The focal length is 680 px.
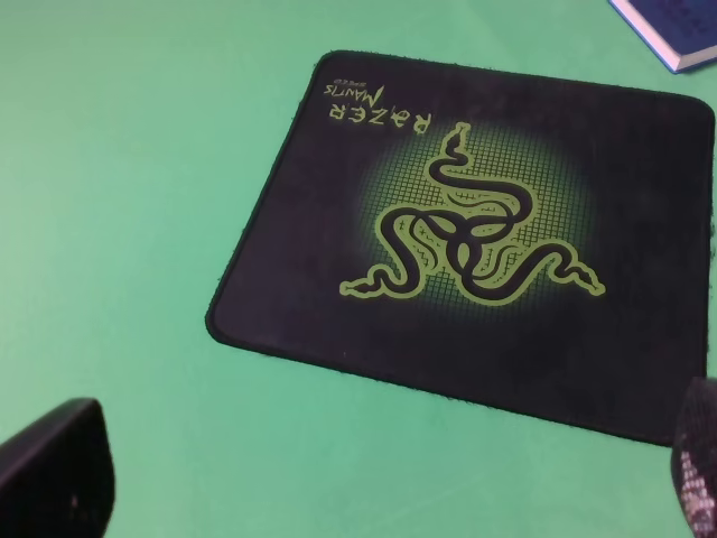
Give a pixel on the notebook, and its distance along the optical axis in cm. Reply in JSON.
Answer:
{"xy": [678, 27], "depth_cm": 49.4}

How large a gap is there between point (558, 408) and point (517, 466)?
0.04 m

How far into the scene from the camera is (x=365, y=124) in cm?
47.1

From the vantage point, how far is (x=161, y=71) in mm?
510

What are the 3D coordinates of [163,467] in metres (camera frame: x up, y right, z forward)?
(-0.031, -0.032, 0.109)

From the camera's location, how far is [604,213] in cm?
42.1

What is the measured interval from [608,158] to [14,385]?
0.39m

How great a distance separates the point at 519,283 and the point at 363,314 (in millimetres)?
93

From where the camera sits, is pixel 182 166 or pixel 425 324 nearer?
pixel 425 324

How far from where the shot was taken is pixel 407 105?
478 mm

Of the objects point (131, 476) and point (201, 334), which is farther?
point (201, 334)

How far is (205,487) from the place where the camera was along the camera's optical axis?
351 millimetres

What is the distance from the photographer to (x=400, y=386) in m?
0.37

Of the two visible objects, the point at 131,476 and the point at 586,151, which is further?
the point at 586,151

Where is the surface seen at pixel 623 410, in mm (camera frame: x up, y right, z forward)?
(-23, 42, 113)

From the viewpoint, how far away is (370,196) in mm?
438

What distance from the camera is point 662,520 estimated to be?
0.335 feet

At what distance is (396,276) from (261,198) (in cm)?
10.7
